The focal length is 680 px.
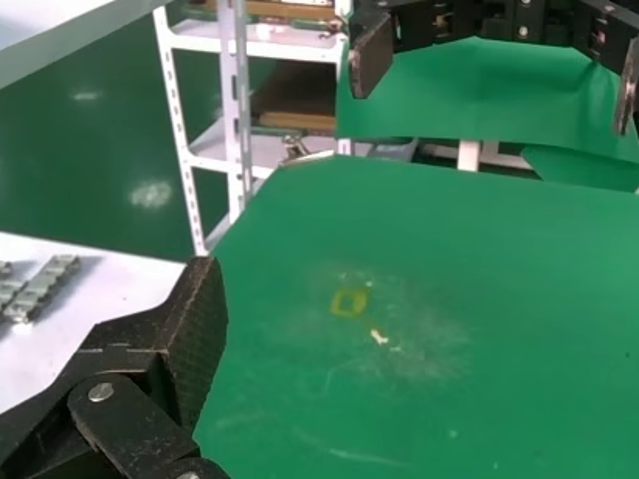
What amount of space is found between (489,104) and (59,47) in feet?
3.674

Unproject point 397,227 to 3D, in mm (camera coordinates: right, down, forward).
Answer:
(89, -14, 750)

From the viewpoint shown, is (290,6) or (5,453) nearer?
(5,453)

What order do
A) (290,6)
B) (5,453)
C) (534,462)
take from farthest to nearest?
(290,6), (534,462), (5,453)

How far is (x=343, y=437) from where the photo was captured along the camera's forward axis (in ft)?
1.695

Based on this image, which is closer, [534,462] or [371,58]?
[371,58]

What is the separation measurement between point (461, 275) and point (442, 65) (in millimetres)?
831

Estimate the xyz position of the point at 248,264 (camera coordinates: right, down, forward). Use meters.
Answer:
(-0.069, 0.025, 0.693)

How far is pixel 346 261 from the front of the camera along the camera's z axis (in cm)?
69.9

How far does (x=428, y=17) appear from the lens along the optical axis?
0.318 m

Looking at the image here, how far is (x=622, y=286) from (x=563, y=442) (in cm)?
22.5

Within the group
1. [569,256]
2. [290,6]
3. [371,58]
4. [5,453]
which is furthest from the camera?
[290,6]

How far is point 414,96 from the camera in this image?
4.768 feet

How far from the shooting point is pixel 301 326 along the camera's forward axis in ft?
2.024

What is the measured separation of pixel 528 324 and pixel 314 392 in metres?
0.215

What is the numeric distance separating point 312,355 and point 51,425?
1.595 ft

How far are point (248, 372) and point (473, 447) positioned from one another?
193 mm

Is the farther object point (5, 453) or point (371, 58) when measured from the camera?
point (371, 58)

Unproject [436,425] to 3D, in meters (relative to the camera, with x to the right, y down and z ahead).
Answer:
(0.093, 0.146, 0.525)

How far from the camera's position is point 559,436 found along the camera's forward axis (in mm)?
515

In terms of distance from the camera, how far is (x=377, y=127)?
59.68 inches

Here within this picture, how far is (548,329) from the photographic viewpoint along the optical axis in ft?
2.013

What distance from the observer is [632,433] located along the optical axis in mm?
515
